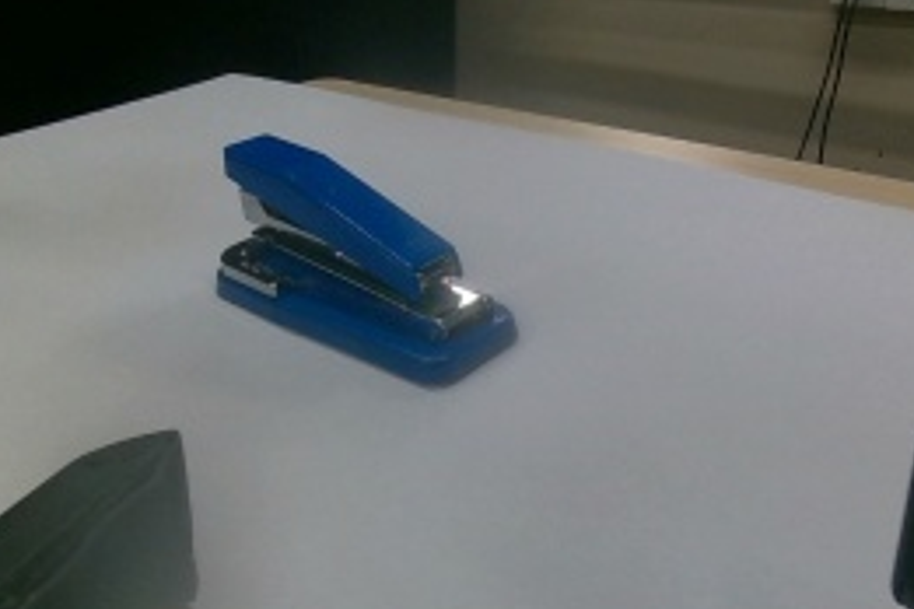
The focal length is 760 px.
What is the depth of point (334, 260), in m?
0.295
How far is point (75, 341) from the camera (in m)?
0.302
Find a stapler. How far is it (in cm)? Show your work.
Pixel: (341, 271)
Endpoints: (325, 341), (389, 201)
Span in the image = sqrt((389 - 325)^2 + (341 - 201)^2) = 154 px
Physical span ≈ 5.7 cm
Distance = focal length * physical span / span in the image = 760 * 5.7 / 154 = 28.1 cm
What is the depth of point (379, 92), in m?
0.668
